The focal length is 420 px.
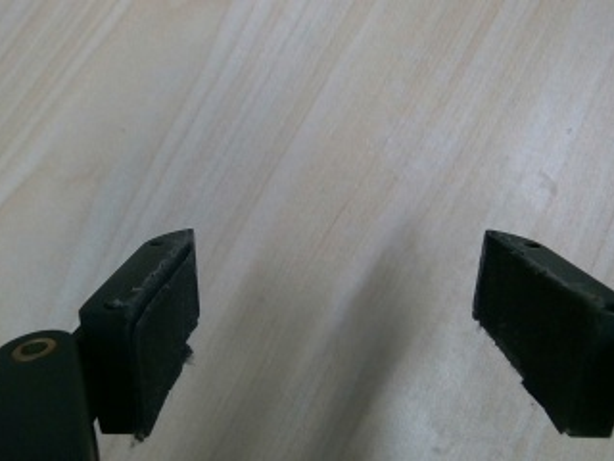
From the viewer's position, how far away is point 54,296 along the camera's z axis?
129 millimetres

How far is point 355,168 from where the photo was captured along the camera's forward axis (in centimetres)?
13.7

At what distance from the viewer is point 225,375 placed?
0.127 meters

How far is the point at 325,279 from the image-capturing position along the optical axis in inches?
5.19

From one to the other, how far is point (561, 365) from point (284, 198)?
0.088 meters

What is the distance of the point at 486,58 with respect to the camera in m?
0.144

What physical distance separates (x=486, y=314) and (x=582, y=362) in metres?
0.027

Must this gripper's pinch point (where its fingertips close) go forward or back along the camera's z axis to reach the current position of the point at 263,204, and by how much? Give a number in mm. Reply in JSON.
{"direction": "forward", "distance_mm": 21}

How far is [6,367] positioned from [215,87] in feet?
0.350

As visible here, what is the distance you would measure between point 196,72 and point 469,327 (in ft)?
0.402

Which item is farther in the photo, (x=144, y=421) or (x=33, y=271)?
(x=33, y=271)

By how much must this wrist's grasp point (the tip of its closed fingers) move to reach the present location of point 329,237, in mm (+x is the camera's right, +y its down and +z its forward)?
(-1, -5, 20)

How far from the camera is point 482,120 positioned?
14.1 cm

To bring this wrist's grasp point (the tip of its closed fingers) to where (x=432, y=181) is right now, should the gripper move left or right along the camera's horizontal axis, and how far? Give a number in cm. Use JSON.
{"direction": "right", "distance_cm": 3.3}

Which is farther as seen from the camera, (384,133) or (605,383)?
(384,133)

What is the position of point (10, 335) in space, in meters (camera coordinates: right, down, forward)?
(-0.092, 0.033, 0.127)

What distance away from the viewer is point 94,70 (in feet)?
0.463

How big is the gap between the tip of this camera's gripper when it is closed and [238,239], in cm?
3.6

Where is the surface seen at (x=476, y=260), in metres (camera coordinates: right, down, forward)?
(0.054, 0.010, 0.134)

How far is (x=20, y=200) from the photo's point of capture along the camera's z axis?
134mm

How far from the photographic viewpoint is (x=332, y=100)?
141 millimetres

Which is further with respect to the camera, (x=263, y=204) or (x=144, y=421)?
(x=263, y=204)

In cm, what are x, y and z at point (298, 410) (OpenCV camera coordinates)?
(-0.3, 5.4, 12.6)

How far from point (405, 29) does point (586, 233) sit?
0.091 m

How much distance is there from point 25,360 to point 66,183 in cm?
8.9
